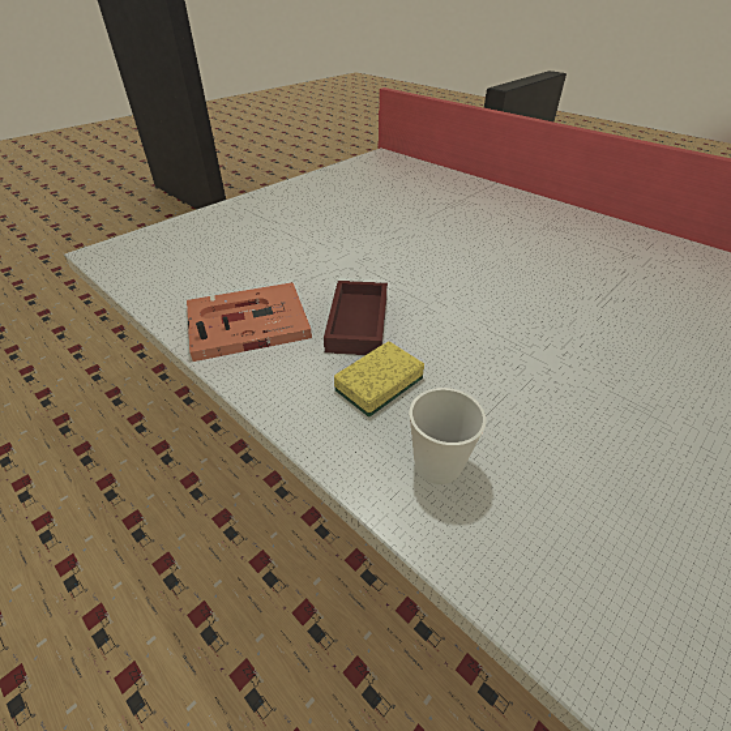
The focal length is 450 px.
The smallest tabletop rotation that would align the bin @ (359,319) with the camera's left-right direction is 85 degrees.
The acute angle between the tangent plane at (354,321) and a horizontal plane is 0 degrees.
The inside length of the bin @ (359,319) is 12.7 cm.
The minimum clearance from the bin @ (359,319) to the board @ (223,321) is 2.2 cm.
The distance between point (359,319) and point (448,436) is 24.5 cm.
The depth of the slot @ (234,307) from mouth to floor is 1.0 cm.
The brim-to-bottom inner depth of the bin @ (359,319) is 1.9 cm.
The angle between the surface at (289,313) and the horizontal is 0 degrees.
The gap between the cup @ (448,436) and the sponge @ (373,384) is 6.7 cm.
